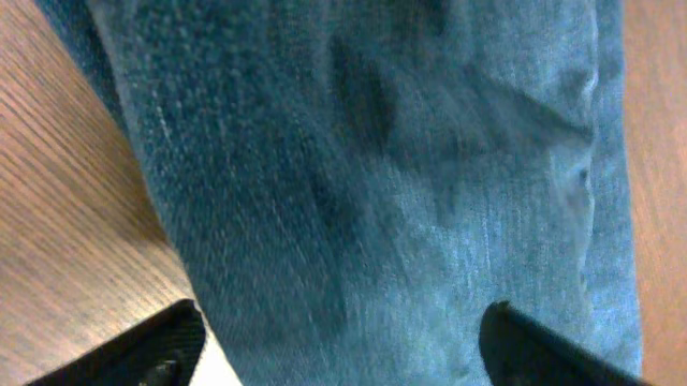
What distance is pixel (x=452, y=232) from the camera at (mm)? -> 128
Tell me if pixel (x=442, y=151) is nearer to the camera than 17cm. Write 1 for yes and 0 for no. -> 1
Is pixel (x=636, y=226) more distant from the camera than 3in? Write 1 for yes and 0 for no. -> 1
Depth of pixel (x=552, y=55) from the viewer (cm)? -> 13.0
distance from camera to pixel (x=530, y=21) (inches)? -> 4.8
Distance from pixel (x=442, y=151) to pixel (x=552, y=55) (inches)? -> 2.4
